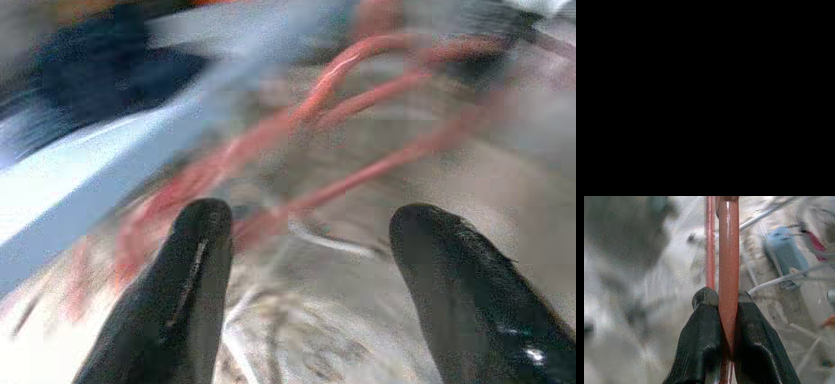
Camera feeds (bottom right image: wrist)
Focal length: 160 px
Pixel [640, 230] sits 32.2 in from the camera.
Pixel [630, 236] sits 31.7 in from the camera.
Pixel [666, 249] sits 32.3 in from the camera.
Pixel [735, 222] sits 2.7 in from the camera.
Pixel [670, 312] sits 31.1 in from the camera.
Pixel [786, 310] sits 44.3 in from the camera.
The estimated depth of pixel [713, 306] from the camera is 2.9 in.
